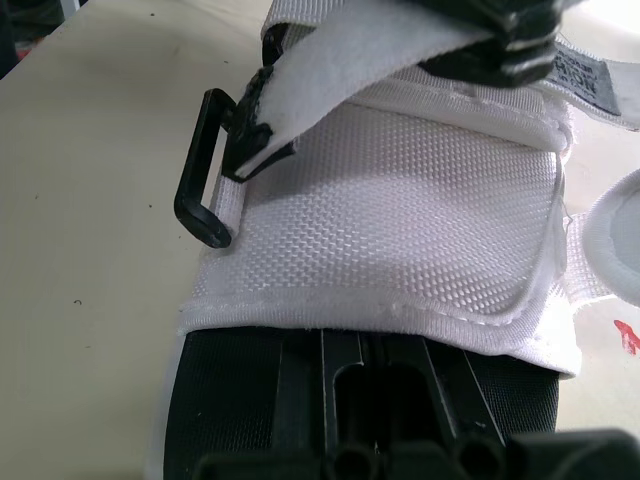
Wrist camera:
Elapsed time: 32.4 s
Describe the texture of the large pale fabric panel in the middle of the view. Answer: coarse woven texture
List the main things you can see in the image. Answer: A white woven fabric item with straps and black plastic fittings, a cream-coloured surface, and black gripper parts at the bottom edge.
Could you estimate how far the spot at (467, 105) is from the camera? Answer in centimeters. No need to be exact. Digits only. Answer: 10
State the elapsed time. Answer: 32.4 s
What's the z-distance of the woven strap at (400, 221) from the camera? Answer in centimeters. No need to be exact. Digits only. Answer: 8
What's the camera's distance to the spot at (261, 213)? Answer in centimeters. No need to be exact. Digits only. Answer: 8
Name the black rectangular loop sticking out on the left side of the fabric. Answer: a plastic strap buckle
